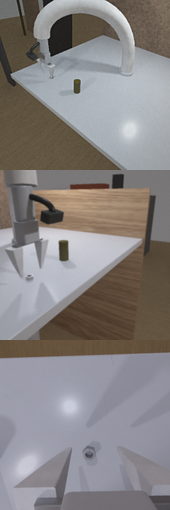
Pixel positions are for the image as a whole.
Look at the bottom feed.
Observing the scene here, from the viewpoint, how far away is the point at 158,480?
7.3cm

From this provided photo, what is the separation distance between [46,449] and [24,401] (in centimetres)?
8.3

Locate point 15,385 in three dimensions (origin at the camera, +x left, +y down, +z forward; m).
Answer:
(0.101, -0.057, 0.158)

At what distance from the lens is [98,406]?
0.163 metres

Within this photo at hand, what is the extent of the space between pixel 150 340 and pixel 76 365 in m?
1.100

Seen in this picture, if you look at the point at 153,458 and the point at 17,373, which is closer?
the point at 17,373

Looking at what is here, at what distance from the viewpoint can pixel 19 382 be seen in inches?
6.18

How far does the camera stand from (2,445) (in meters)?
0.185

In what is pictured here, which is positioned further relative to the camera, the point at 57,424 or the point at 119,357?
the point at 57,424

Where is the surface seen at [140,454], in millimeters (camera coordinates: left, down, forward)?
(-92, 48, 182)

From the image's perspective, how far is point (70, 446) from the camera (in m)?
0.182

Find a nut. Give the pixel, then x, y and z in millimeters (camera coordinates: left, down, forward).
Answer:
(88, 456), at (-5, 51, 180)

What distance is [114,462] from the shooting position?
188 millimetres

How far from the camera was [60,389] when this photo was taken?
0.158 meters

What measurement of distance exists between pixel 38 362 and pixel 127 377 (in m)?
0.124

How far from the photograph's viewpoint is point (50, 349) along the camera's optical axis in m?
0.927

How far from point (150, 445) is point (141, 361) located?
0.412 feet
